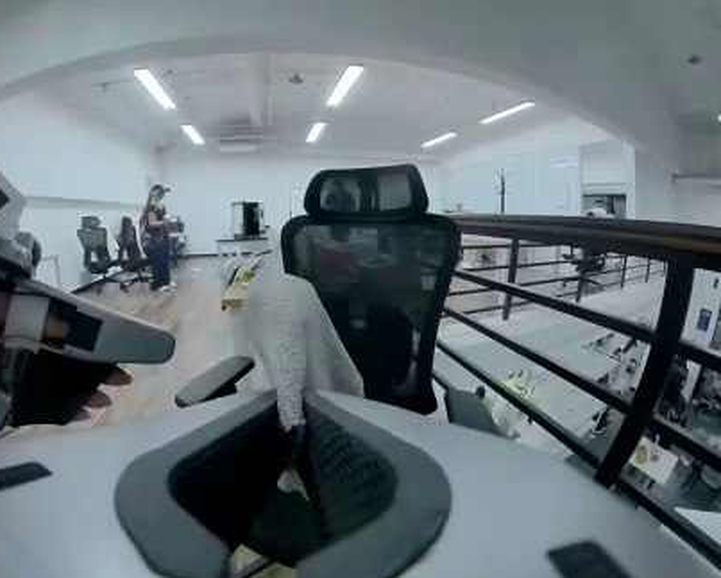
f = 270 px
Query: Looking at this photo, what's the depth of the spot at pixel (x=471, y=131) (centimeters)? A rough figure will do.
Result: 503 cm.
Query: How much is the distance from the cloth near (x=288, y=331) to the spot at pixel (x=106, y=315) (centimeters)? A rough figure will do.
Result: 10 cm.
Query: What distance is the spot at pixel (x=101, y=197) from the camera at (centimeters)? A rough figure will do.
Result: 288 cm.
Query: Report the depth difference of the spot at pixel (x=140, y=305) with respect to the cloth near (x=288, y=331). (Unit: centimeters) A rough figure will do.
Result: 249 cm.
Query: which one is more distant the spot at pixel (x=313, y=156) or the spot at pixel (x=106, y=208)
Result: The spot at pixel (x=313, y=156).
